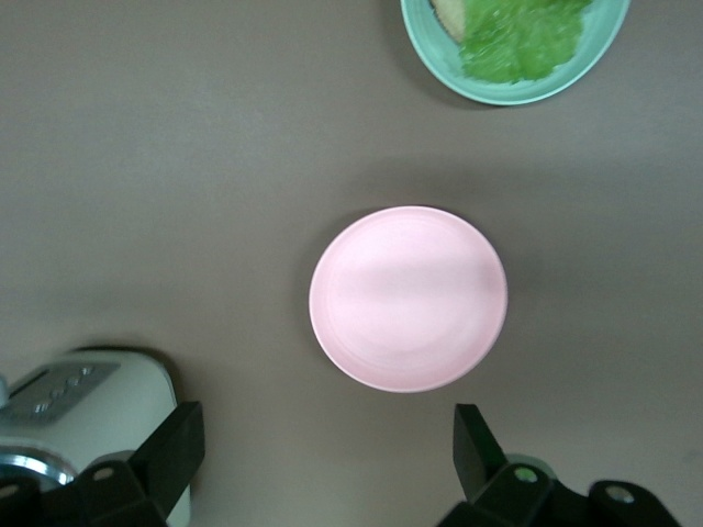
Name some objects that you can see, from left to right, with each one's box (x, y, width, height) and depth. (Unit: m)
1. white toaster: [0, 348, 190, 179], 0.353 m
2. pink plate: [310, 206, 197, 186], 0.453 m
3. green lettuce: [459, 0, 133, 83], 0.376 m

